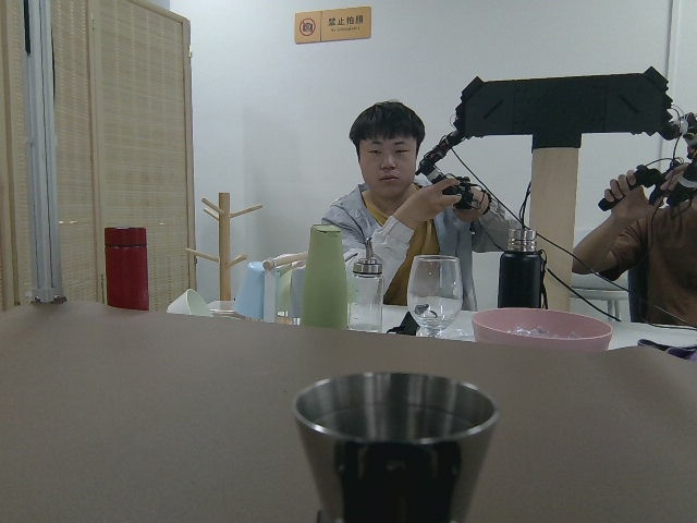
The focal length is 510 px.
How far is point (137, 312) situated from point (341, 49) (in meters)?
2.143

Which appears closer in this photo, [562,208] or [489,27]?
[562,208]

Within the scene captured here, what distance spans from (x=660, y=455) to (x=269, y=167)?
99.77 inches

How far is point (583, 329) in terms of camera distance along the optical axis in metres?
0.781

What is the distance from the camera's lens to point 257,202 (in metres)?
2.743

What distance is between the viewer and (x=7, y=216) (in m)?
1.235

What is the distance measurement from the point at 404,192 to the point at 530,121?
1.255ft

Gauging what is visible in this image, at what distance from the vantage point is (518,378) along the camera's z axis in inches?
19.04

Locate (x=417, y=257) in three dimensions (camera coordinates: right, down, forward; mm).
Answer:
(97, -9, 715)

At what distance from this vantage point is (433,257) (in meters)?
0.716

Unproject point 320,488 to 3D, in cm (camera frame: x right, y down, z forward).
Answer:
(-0.7, 5.8, 13.1)

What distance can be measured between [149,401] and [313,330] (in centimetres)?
26.5

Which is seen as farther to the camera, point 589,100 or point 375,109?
point 375,109

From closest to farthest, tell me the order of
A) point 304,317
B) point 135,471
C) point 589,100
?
point 135,471, point 304,317, point 589,100

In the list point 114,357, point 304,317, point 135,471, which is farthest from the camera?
point 304,317

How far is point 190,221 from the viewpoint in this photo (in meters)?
1.966

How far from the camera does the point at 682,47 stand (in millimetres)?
2129

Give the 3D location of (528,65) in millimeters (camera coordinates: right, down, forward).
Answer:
(821, -908, 2315)

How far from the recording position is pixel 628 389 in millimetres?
457

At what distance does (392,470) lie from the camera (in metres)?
0.124

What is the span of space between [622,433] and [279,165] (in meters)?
2.473

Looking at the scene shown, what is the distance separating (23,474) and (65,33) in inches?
59.99
